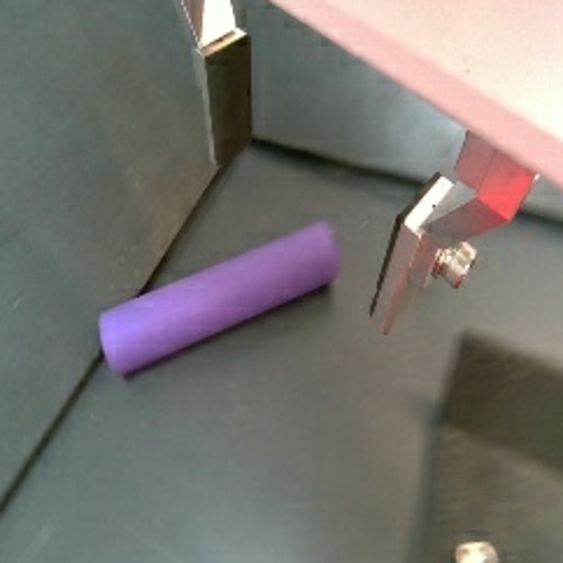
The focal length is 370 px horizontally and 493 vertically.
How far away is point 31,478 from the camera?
0.674ft

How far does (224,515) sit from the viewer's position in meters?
0.189

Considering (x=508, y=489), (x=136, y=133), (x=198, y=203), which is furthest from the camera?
(x=198, y=203)

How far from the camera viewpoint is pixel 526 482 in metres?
0.179

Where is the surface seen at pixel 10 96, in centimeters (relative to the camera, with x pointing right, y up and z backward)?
(-16.9, 8.7, -22.5)

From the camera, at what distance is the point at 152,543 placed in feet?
0.605

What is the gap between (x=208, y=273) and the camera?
0.232 m

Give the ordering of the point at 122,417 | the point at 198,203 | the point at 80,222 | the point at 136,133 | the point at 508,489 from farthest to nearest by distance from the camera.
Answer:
the point at 198,203 > the point at 136,133 > the point at 80,222 > the point at 122,417 > the point at 508,489

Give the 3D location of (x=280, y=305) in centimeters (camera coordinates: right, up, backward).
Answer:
(-0.1, -1.3, -25.3)

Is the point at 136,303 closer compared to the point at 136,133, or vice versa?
the point at 136,303

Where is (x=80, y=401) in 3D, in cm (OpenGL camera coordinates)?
(-12.8, -5.7, -22.7)

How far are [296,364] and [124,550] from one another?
0.121 metres

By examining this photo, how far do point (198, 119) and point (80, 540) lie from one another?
0.246 m

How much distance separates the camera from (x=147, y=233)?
270 mm

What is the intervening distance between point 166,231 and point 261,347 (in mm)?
106

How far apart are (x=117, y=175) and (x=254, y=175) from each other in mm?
115

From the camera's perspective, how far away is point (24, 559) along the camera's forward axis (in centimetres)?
18.5

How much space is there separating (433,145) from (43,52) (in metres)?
0.284

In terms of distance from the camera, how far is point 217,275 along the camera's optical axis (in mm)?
229

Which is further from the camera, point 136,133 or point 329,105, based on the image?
point 329,105

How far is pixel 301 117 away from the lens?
1.060ft

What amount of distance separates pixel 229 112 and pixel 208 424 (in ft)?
0.432

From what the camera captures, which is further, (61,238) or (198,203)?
(198,203)
